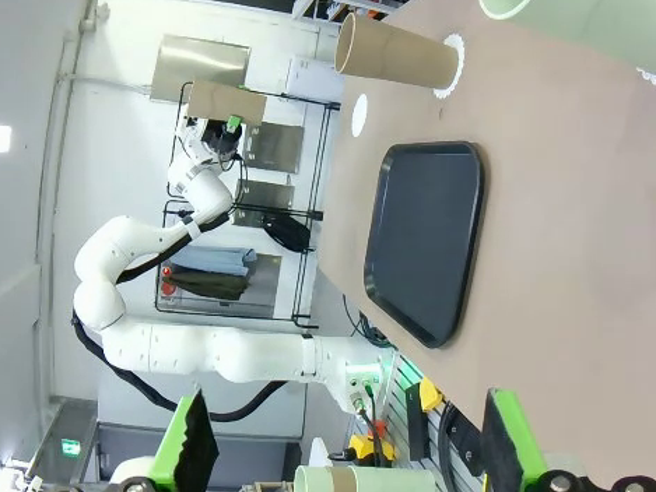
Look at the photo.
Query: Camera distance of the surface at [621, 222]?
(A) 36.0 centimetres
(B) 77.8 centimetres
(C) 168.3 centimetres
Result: A
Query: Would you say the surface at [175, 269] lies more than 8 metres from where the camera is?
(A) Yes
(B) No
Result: B
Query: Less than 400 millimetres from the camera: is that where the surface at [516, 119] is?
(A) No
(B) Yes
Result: A
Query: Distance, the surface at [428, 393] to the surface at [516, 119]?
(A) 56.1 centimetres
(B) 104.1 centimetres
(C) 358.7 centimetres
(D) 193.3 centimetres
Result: A
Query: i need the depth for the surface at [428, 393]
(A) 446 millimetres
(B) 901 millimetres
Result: B
